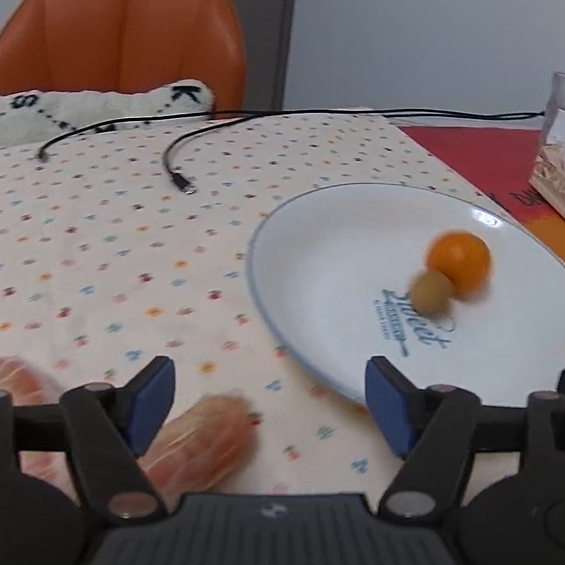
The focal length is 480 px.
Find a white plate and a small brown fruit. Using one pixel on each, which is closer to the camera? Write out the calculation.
White plate: pixel (335, 257), depth ~ 30.2 cm
Small brown fruit: pixel (431, 291), depth ~ 26.7 cm
Comparison: 26.7 < 30.2
Answer: small brown fruit
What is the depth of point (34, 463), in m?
0.159
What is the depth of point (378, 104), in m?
1.322
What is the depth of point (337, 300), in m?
0.278
